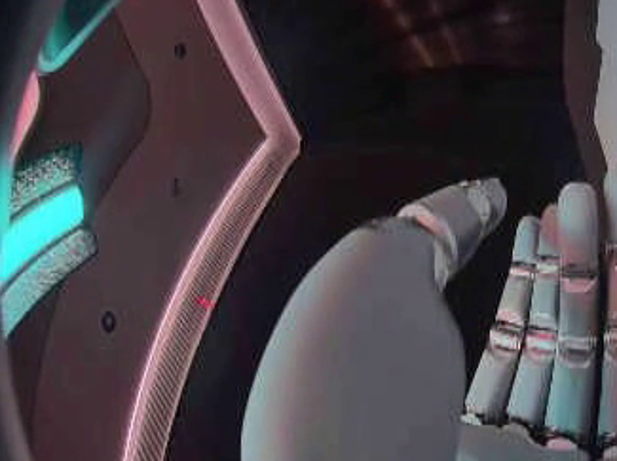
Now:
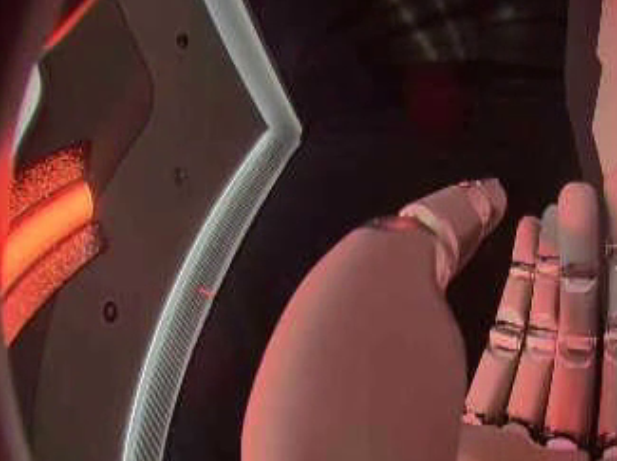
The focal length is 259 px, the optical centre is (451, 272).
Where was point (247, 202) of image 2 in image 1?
[247, 212]
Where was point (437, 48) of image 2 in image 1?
[433, 53]
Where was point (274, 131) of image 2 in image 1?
[273, 141]
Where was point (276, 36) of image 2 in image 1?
[273, 46]
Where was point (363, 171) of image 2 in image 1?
[362, 178]
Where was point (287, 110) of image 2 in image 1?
[286, 121]
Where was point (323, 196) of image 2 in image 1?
[322, 204]
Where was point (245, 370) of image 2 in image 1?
[245, 382]
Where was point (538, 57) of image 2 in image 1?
[536, 58]
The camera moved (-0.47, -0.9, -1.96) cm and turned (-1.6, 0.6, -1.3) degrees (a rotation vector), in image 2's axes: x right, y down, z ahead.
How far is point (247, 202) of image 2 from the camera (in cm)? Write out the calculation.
Match in image 1: (247, 212)
Lens distortion: too large to triangulate
Depth ≈ 104.6 cm
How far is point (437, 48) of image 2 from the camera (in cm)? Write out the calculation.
Match in image 1: (433, 53)
Lens distortion: too large to triangulate
Depth ≈ 96.7 cm
